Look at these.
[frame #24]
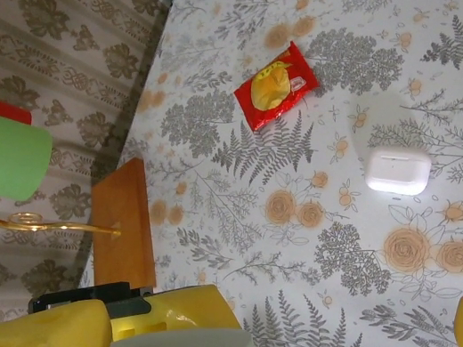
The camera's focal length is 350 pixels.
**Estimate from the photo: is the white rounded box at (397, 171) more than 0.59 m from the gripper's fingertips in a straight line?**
No

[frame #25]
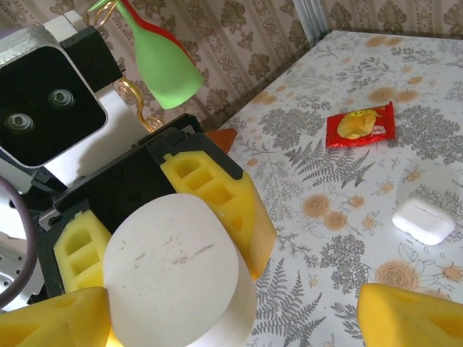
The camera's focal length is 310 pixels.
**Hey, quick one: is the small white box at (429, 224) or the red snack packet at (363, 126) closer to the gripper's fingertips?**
The small white box

